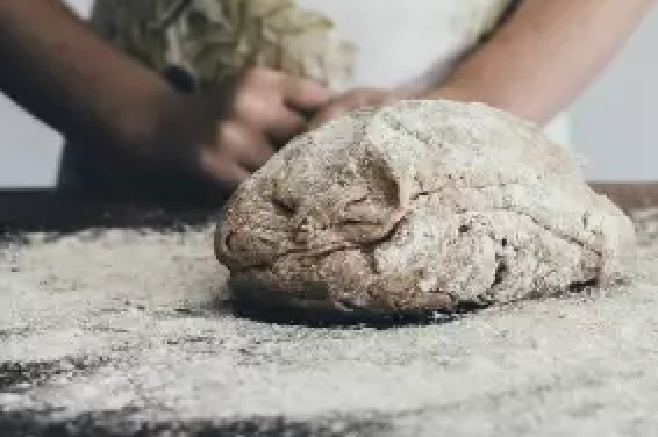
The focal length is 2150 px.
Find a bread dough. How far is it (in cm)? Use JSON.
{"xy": [417, 217], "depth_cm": 139.1}
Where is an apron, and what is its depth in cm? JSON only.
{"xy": [287, 38], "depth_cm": 173.4}
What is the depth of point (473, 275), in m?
1.42
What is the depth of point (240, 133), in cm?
169.2
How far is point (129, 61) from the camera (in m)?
1.72
